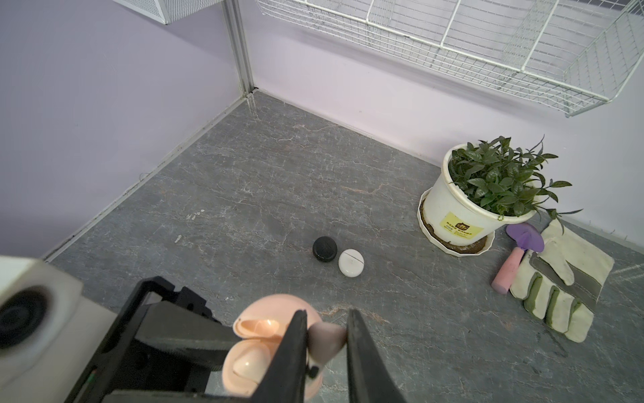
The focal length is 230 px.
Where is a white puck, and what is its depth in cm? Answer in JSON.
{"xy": [352, 261], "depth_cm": 44.2}
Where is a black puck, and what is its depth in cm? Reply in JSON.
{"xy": [325, 248], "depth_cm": 45.5}
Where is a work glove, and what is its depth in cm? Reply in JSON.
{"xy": [557, 284], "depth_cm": 44.9}
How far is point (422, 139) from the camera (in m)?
0.623
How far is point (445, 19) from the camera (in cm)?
43.4
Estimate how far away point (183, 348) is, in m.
0.122
